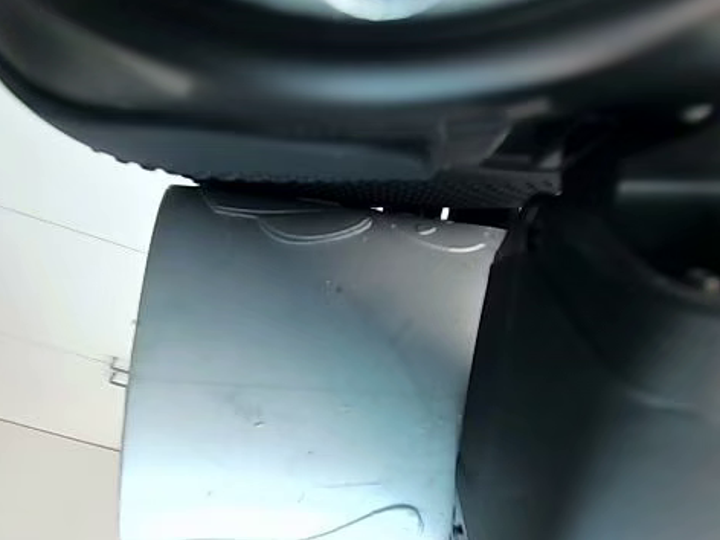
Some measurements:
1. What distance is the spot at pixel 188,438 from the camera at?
6.5 cm.
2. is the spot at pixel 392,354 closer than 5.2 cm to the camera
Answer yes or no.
No.
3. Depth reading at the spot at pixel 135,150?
6.1 cm.
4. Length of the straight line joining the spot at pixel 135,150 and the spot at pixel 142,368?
3.1 cm.
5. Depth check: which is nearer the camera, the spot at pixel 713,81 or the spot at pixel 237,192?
The spot at pixel 713,81.
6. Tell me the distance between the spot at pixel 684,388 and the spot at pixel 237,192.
6.8 cm.
